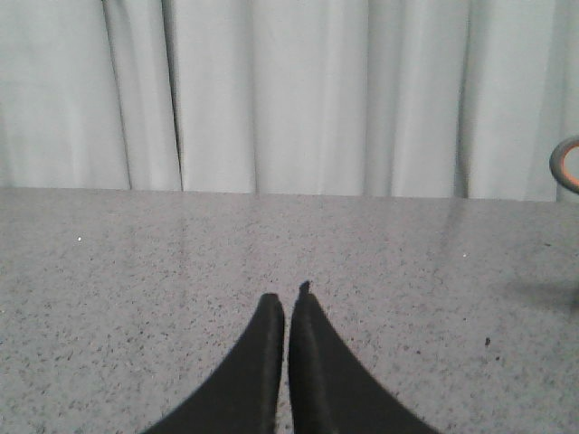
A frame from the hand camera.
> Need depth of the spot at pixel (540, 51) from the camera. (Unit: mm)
583 millimetres
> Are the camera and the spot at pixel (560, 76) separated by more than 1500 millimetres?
no
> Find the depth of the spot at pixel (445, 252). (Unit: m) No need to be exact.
0.47 metres
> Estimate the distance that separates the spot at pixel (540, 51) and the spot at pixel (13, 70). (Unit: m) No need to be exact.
0.68 metres
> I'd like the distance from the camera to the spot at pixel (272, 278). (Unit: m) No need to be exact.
0.41 metres
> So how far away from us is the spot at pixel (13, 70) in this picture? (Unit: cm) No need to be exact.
57 centimetres
